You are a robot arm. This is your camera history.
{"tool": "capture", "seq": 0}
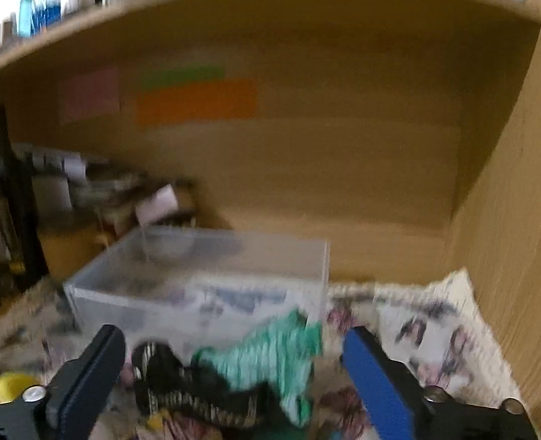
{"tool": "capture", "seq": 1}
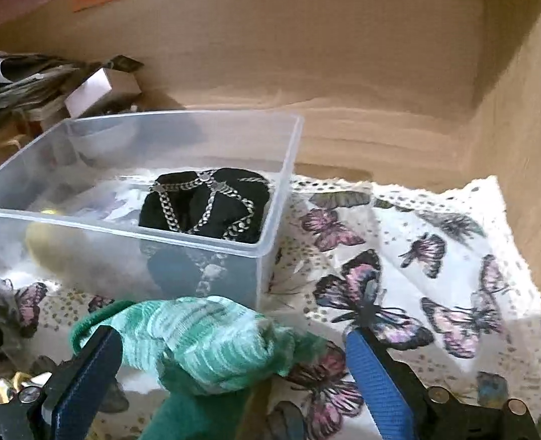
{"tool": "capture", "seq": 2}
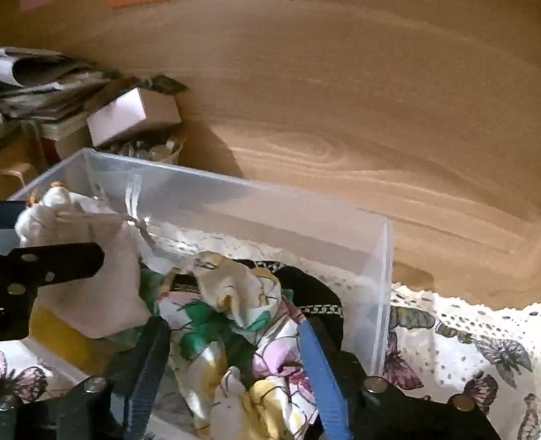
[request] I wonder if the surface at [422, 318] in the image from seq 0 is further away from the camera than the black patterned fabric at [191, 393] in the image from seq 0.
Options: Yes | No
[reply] Yes
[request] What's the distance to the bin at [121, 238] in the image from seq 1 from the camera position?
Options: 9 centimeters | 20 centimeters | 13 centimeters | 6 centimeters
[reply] 13 centimeters
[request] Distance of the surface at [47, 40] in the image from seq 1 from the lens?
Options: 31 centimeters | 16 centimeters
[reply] 31 centimeters
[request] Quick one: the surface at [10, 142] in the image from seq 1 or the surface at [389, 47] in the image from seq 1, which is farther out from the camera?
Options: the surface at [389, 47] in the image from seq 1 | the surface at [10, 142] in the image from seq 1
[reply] the surface at [389, 47] in the image from seq 1
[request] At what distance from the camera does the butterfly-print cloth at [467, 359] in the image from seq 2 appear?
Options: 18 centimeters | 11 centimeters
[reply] 18 centimeters
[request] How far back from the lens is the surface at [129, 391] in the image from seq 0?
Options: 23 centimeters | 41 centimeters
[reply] 23 centimeters
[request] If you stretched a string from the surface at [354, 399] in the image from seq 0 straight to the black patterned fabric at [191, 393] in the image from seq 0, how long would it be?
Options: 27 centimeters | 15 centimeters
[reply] 15 centimeters
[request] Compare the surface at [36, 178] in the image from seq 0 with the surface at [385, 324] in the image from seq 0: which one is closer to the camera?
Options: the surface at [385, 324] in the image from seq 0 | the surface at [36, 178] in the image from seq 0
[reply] the surface at [385, 324] in the image from seq 0
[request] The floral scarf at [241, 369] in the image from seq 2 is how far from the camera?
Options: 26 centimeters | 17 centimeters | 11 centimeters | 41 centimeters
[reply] 11 centimeters
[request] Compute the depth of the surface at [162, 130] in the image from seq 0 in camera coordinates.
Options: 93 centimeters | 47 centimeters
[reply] 47 centimeters
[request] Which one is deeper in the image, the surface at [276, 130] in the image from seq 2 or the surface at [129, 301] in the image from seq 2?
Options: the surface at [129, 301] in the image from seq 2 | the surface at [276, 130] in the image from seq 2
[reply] the surface at [276, 130] in the image from seq 2
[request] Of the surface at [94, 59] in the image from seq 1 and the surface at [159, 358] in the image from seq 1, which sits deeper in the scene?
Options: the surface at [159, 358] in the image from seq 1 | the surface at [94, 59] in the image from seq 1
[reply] the surface at [94, 59] in the image from seq 1
